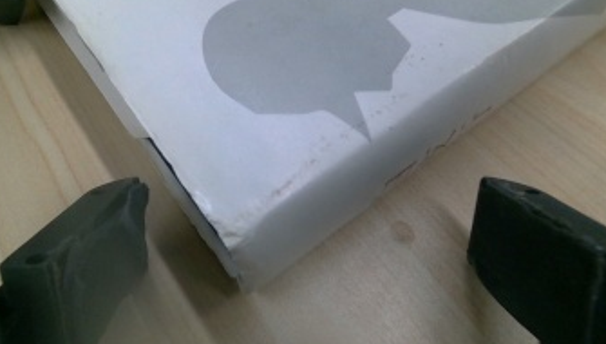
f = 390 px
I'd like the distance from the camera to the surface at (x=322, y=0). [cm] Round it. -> Approx. 9cm
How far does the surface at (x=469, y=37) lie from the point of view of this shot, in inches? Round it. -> Approx. 3in
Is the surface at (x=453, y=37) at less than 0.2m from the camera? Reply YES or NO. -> YES
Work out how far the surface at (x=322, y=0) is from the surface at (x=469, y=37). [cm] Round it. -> Approx. 3cm
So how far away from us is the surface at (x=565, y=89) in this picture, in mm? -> Approx. 134mm
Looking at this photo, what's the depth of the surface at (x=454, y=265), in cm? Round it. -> Approx. 10cm
